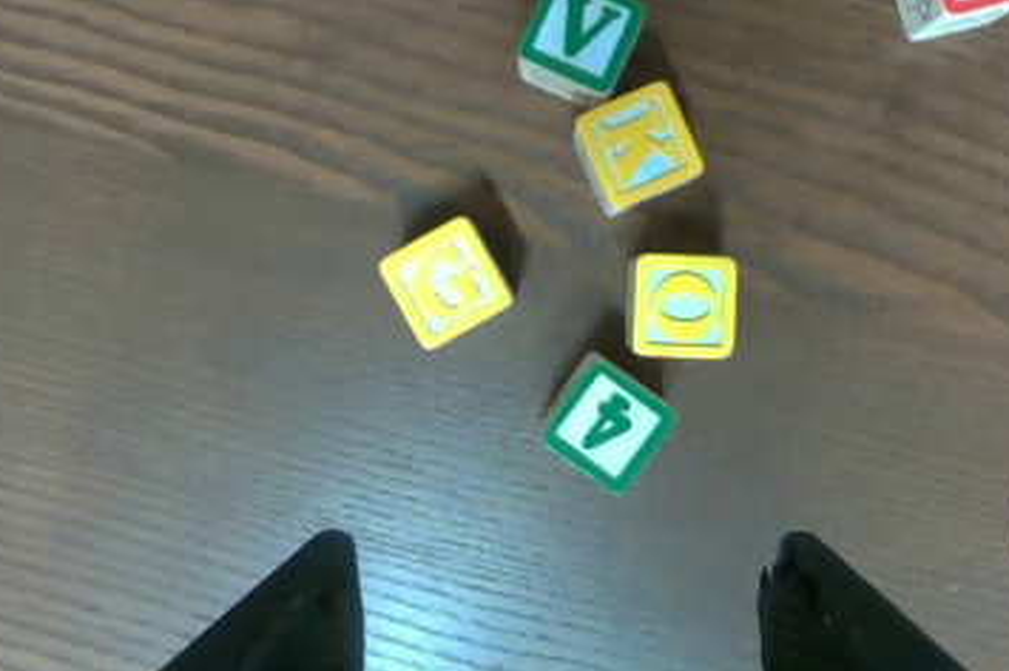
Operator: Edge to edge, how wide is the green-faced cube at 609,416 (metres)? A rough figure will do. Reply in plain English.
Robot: The estimated width of the green-faced cube at 609,416 is 0.03 m.
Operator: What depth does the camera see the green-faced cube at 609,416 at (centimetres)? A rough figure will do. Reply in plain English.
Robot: The distance from the camera to the green-faced cube at 609,416 is 27 cm.
